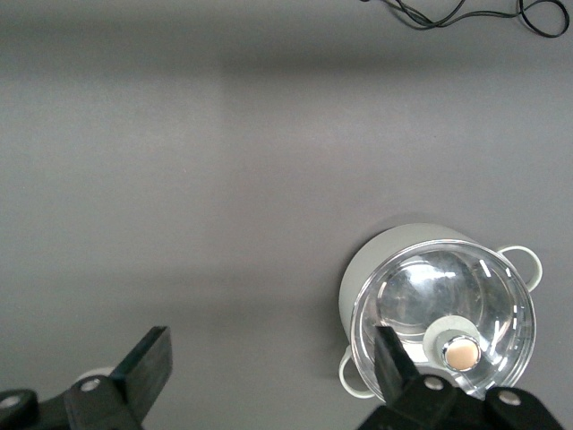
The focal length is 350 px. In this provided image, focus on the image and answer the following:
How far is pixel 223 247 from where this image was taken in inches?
22.57

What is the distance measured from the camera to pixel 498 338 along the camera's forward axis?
481 mm

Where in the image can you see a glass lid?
[443,313]

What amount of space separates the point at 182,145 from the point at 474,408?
526 millimetres

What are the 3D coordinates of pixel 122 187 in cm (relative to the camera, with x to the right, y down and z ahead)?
(-27.3, -4.7, 56.5)

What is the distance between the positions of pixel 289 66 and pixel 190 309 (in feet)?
1.406

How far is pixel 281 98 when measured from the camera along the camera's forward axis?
0.543 metres

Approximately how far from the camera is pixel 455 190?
1.817 ft

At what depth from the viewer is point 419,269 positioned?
0.509 meters

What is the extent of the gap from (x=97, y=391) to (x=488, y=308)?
1.779ft

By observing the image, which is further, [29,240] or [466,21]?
[29,240]

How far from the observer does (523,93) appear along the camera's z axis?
534mm

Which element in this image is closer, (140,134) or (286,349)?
(140,134)

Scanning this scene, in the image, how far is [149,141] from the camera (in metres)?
0.555

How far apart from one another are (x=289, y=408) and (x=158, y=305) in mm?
293

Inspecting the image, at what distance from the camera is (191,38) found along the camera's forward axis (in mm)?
535

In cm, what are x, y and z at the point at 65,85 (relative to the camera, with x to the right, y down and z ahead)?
(-35.6, -20.9, 54.8)
